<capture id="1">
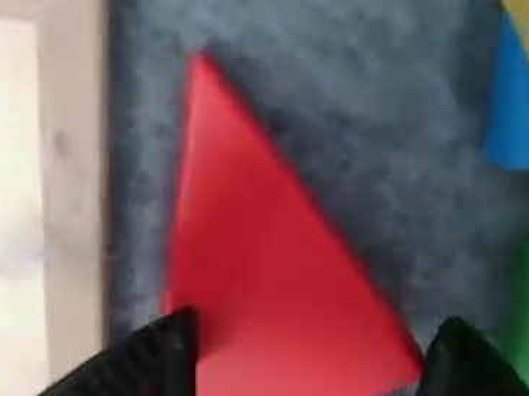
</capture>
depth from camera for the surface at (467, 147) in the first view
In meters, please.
Roughly 0.115m.

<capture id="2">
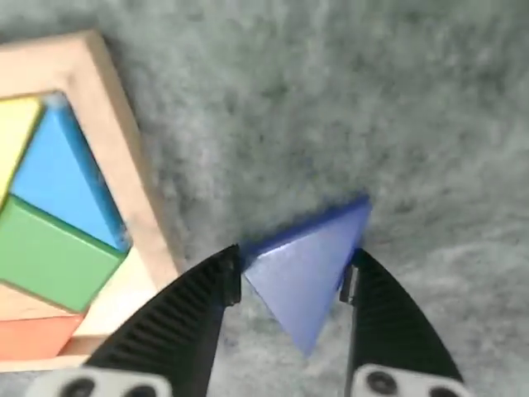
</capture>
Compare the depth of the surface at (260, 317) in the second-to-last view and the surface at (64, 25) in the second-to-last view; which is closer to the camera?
Closer: the surface at (64, 25) in the second-to-last view

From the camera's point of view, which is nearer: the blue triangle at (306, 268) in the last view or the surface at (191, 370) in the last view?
The surface at (191, 370) in the last view.

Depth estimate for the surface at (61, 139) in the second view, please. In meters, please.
0.091m.

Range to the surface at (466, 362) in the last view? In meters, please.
Roughly 0.154m from the viewpoint.

